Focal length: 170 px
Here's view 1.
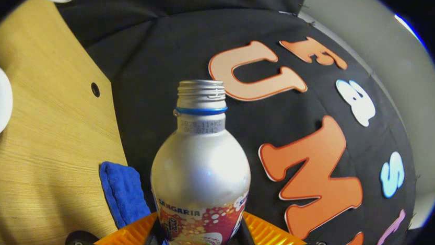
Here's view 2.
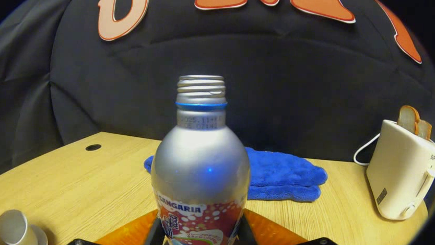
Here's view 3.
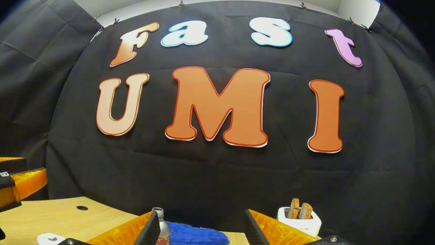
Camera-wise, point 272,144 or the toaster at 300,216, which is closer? Of the two, point 272,144 and the toaster at 300,216, the one nearest the camera is the toaster at 300,216.
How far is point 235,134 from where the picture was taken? Point 235,134 sits 20.5in from the camera.
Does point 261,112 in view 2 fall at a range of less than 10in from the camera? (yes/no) No
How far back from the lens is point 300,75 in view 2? The distance between the lens and point 300,75 in view 2 is 11.3in.
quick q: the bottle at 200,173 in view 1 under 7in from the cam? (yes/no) Yes
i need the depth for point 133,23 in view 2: The z-distance from the camera to point 133,23 in view 2 is 12.9in.
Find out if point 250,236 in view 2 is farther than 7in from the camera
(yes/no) No
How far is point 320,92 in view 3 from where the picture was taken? The camera depth at point 320,92 in view 3 is 20.2in.
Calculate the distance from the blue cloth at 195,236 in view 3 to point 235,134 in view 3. In the real scene, the blue cloth at 195,236 in view 3 and point 235,134 in view 3 are separated by 15.1in, point to point.
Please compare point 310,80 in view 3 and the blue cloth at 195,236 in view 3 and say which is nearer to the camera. Depth-wise, of point 310,80 in view 3 and the blue cloth at 195,236 in view 3, the nearer is the blue cloth at 195,236 in view 3.
